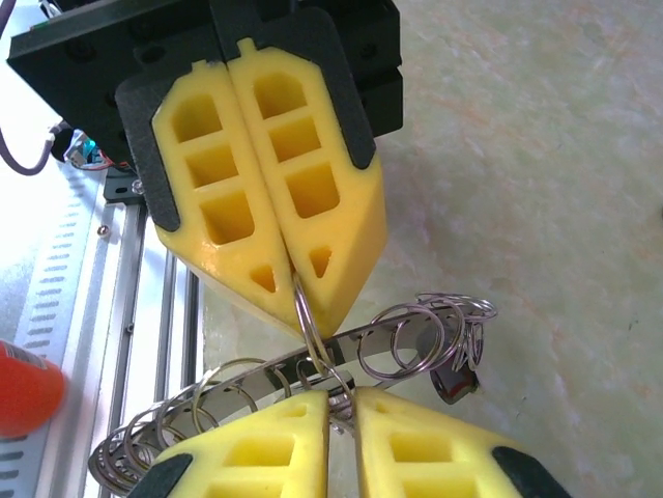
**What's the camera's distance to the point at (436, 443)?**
around 0.071 meters

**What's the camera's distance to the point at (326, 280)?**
around 0.084 meters

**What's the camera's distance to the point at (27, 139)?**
around 0.420 meters

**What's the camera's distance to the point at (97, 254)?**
around 0.342 meters

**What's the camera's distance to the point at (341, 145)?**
around 0.087 meters

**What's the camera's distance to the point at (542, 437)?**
around 0.272 meters

